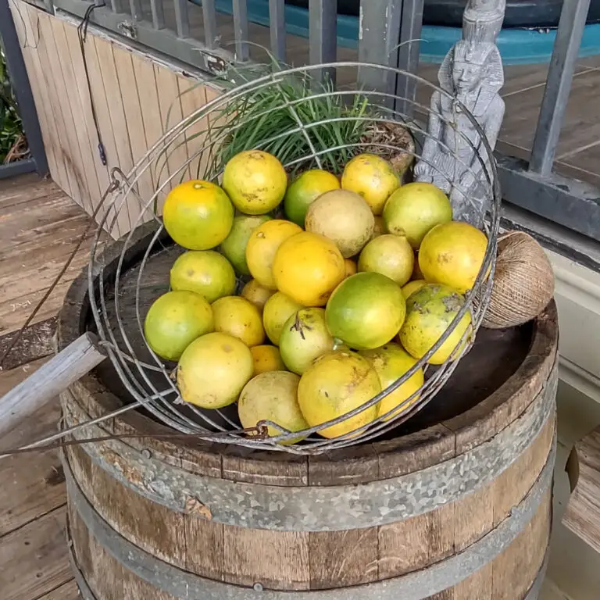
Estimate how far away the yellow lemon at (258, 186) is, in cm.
85.7
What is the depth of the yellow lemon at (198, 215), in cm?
82.7
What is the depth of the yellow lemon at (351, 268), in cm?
83.0
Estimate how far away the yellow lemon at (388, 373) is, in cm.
69.7
